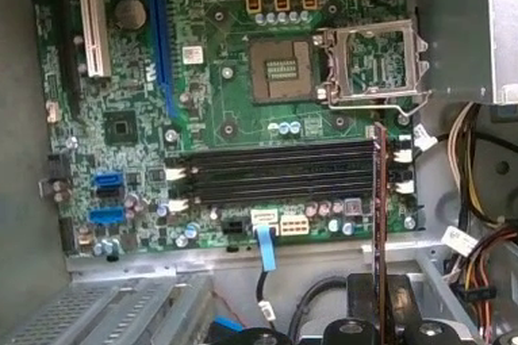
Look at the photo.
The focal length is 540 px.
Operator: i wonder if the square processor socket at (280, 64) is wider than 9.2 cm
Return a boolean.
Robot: False
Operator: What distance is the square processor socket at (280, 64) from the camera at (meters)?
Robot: Around 0.358 m
